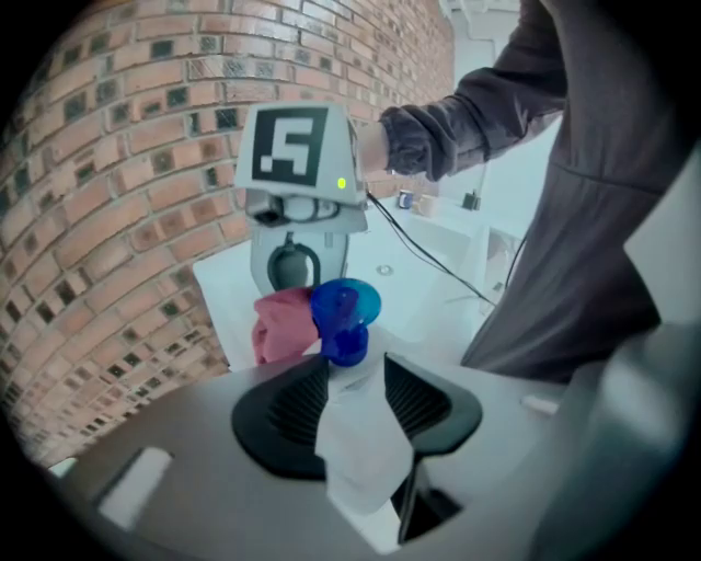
pixel (219, 198) distance from viewpoint	28.7 centimeters
pixel (467, 222) distance from viewpoint	74.1 centimeters
the bunched red terry cloth at (282, 328) distance from viewpoint	11.2 centimeters
pixel (461, 346) distance from viewpoint	21.8 centimeters
pixel (445, 189) distance from viewpoint	128.9 centimeters
pixel (310, 155) distance from viewpoint	8.4 centimeters
